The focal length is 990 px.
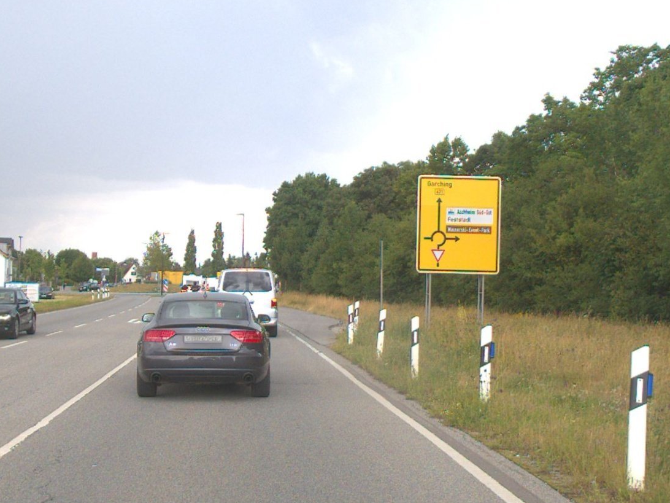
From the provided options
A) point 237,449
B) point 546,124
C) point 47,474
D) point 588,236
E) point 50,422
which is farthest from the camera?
point 546,124

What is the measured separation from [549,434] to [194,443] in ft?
11.9

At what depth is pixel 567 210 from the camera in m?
40.0

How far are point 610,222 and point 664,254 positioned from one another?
26.0 feet

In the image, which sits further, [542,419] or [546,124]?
[546,124]

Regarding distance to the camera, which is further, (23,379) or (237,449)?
(23,379)

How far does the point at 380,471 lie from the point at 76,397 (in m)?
6.41

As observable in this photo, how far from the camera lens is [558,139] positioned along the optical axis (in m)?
61.3

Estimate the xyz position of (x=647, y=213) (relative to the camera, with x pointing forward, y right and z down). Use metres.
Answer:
(31.35, 9.69, -1.12)

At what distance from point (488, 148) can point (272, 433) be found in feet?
230

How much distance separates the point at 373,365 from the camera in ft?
59.4

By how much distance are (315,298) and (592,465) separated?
210ft

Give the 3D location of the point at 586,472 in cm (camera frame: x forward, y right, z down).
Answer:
(807, 203, 170)

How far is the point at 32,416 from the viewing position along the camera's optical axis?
1136 centimetres

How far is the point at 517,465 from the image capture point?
845 cm

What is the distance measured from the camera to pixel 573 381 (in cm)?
1624

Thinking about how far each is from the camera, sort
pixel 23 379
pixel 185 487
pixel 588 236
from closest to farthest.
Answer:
pixel 185 487
pixel 23 379
pixel 588 236

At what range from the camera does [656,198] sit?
2582 cm

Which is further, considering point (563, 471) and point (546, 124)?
point (546, 124)

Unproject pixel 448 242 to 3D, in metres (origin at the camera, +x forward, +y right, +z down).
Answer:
(31.57, 3.57, -0.27)

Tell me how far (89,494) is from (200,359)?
5394 mm

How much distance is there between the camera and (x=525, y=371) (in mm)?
15979

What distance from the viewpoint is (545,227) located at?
39.8 metres
